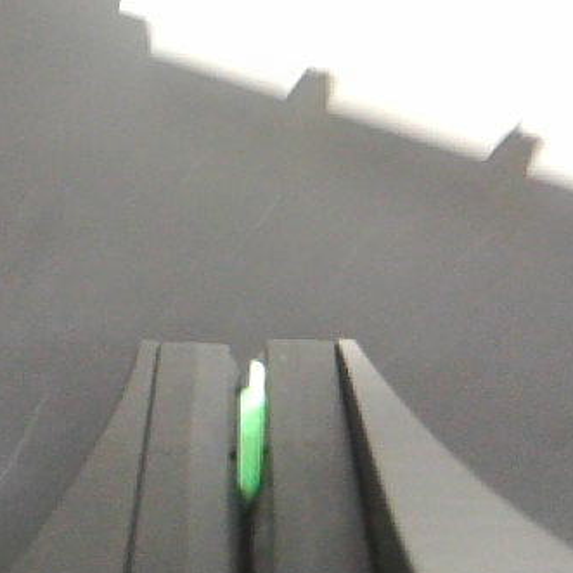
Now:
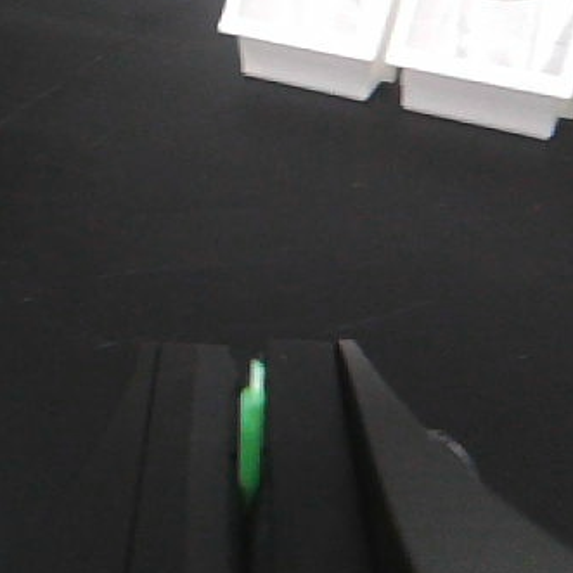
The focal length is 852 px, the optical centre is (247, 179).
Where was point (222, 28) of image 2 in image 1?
[125, 8]
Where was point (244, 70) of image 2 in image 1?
[154, 51]
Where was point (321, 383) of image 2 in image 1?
on the gripper
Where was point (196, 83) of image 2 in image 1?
[94, 65]
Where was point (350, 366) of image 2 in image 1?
on the gripper
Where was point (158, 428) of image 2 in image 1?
on the gripper
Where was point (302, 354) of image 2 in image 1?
on the gripper
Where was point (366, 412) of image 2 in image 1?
on the gripper
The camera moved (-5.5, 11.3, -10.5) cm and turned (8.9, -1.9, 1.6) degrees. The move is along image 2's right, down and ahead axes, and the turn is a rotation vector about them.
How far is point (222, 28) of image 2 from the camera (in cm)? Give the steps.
Same point in image 1: (125, 8)
Lens distortion: small
Without the rotation = (125, 8) rotated by (-8.9, 1.9, -1.6) degrees = (153, 146)
Parallax in y = 146 - 28 = 118 px
Pixels from centre = 146 - 179 = -33 px
Depth = (focal length * move down - pixels from centre * move ahead) / parallax = (852 * 11.3 - (-33) * (-10.5)) / 118 = (9627.6 - 346.5) / 118 = 9281.1 / 118 = 78.7 cm
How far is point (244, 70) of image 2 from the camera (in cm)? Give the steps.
Same point in image 1: (154, 51)
Lens distortion: small
Without the rotation = (154, 51) rotated by (-8.9, 1.9, -1.6) degrees = (182, 187)
Parallax in y = 187 - 70 = 117 px
Pixels from centre = 187 - 179 = 8 px
Depth = (focal length * move down - pixels from centre * move ahead) / parallax = (852 * 11.3 - 8 * (-10.5)) / 117 = (9627.6 - (-84)) / 117 = 9711.6 / 117 = 83.0 cm
